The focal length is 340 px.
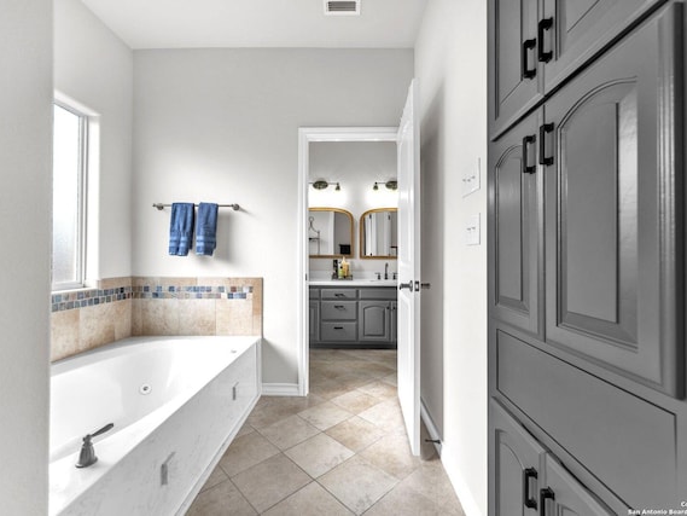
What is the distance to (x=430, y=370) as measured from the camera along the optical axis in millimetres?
2193

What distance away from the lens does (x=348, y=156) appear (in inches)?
182

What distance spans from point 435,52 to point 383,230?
2.79 meters

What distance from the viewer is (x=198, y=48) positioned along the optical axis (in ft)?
9.01

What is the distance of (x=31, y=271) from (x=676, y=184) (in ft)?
3.44

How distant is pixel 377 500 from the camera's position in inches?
60.4

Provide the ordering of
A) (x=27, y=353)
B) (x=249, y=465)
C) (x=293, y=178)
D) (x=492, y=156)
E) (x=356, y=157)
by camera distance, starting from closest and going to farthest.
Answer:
(x=27, y=353), (x=492, y=156), (x=249, y=465), (x=293, y=178), (x=356, y=157)

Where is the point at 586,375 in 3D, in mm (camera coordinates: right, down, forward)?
(484, 234, 681)

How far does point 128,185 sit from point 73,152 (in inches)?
16.6

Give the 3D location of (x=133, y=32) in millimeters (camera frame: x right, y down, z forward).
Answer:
(-1577, -1693, 2571)

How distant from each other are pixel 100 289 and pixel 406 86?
2.76 meters

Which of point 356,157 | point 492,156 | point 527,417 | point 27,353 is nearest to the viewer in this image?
point 27,353

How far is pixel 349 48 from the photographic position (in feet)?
8.92

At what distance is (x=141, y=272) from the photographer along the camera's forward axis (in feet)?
9.09

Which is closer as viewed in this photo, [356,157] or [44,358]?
[44,358]

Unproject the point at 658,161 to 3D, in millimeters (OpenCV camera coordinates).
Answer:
(471, -145, 510)

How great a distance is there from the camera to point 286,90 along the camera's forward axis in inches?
108

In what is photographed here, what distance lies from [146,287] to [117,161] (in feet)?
3.25

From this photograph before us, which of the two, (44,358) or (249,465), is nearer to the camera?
(44,358)

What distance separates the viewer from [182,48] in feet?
9.01

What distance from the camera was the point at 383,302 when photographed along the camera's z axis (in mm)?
4100

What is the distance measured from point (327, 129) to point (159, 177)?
1398mm

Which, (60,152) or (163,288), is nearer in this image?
(60,152)
